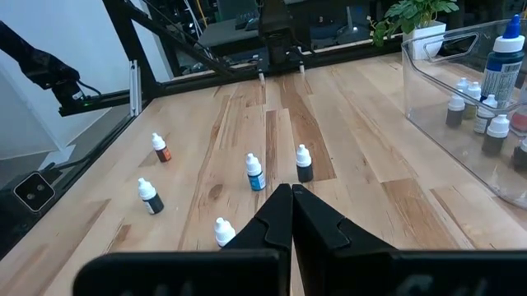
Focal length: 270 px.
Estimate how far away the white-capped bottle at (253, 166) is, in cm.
34.1
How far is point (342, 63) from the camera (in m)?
0.69
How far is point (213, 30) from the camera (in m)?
1.21
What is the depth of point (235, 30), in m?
1.07
